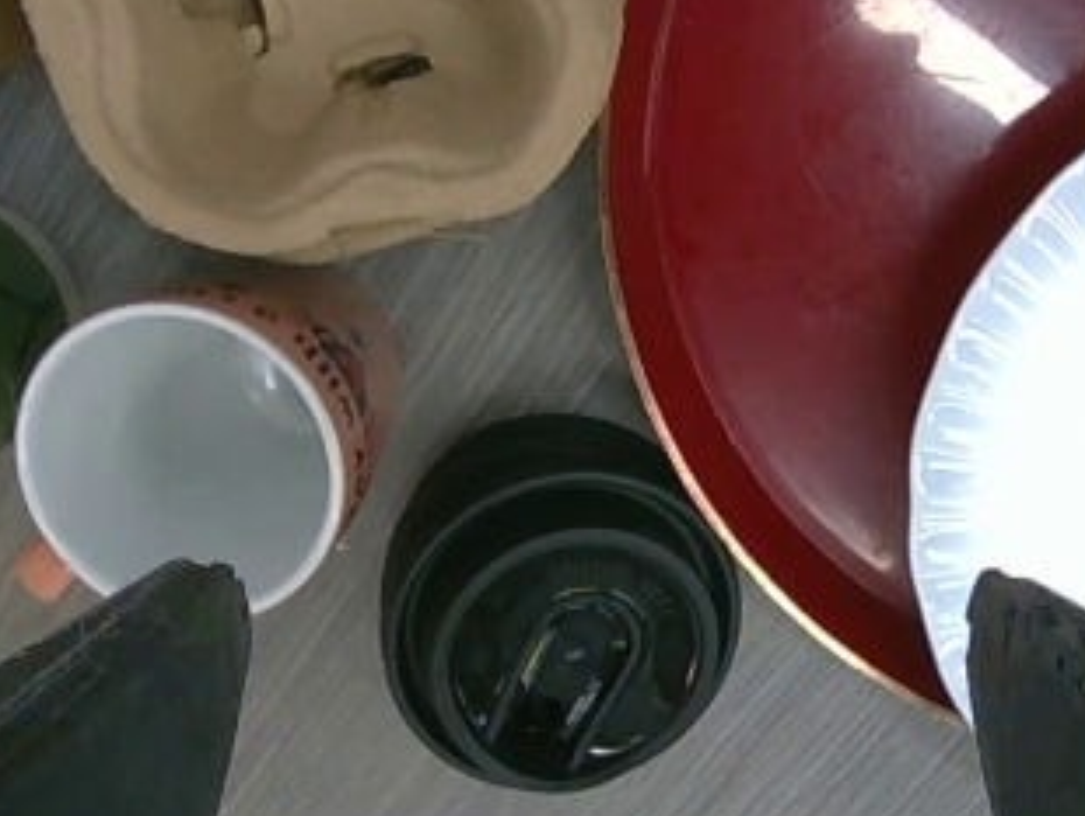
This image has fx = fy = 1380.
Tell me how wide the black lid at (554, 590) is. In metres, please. 0.086
